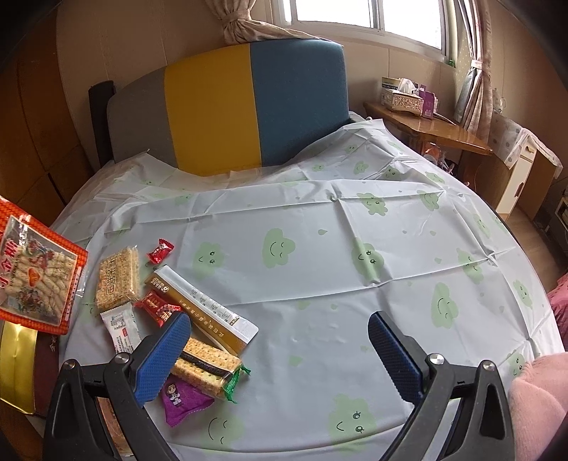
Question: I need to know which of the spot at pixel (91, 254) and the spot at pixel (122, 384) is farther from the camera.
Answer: the spot at pixel (91, 254)

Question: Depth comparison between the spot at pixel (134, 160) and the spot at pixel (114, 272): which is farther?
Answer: the spot at pixel (134, 160)

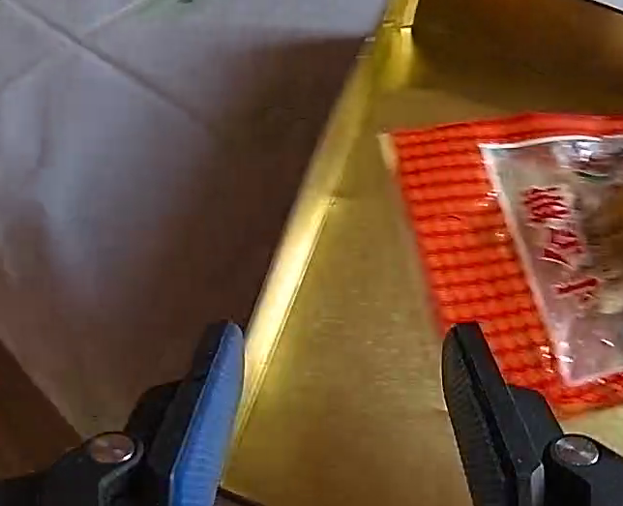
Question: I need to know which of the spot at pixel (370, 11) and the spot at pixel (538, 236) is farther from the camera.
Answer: the spot at pixel (370, 11)

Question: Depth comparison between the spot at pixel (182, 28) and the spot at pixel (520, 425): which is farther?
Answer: the spot at pixel (182, 28)

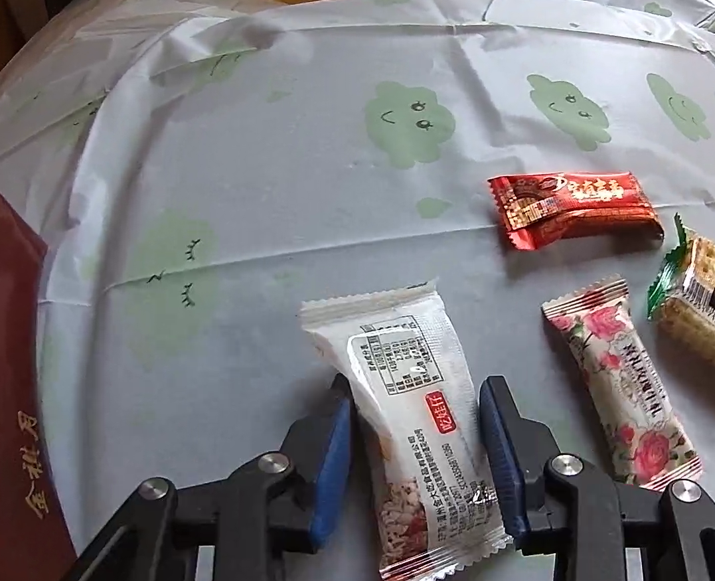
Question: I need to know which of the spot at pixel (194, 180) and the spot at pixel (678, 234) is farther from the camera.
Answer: the spot at pixel (194, 180)

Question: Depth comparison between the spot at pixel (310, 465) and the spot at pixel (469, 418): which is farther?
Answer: the spot at pixel (469, 418)

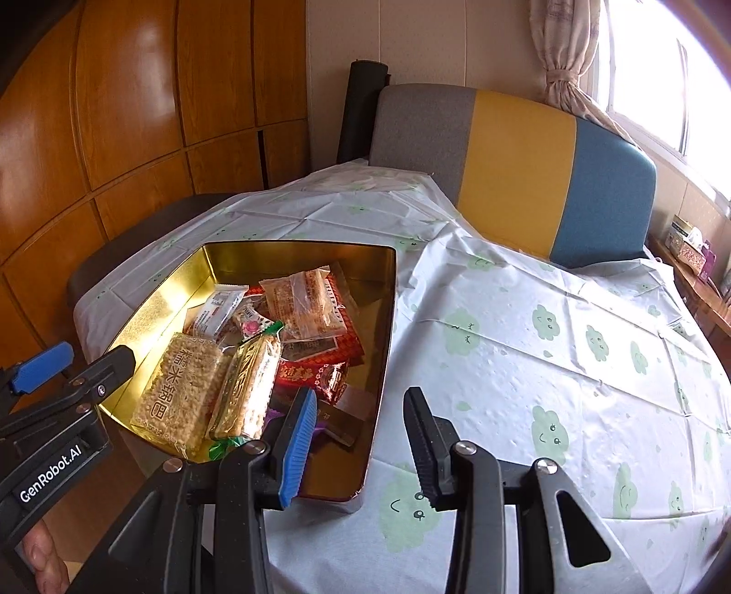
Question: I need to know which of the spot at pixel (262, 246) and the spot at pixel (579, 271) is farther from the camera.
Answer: the spot at pixel (579, 271)

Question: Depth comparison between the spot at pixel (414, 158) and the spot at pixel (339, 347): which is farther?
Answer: the spot at pixel (414, 158)

